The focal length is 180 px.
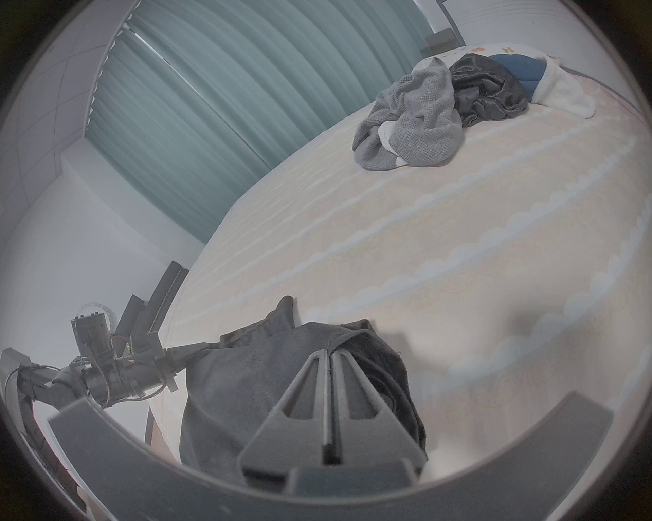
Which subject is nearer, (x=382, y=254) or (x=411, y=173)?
(x=382, y=254)

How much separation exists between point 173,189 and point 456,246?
250.2 cm

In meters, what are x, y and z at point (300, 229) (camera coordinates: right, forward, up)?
(-0.042, 0.290, 0.053)

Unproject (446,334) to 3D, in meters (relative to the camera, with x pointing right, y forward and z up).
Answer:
(0.077, 0.094, -0.046)

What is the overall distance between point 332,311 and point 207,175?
201.5cm

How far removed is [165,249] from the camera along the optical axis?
1786mm

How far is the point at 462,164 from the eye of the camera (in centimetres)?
15.8

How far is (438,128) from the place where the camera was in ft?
0.513

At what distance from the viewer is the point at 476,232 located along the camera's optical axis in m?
0.115

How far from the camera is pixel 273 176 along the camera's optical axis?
89.2cm

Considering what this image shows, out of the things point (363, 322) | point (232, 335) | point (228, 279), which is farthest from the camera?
point (228, 279)

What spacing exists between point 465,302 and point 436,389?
5.8 centimetres

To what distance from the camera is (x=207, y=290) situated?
43.8 centimetres

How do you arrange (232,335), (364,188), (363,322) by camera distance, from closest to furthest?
(363,322)
(232,335)
(364,188)

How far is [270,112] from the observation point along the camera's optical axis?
108.0cm

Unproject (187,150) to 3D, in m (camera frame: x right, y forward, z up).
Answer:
(-1.335, 1.247, 1.077)

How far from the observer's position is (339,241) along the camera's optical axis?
0.694 feet

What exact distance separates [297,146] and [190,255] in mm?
1993

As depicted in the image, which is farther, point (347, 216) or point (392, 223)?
point (347, 216)

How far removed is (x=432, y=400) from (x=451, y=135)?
0.267m

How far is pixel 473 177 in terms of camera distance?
141 mm

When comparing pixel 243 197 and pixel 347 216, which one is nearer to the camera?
pixel 347 216

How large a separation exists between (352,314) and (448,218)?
4.78 inches
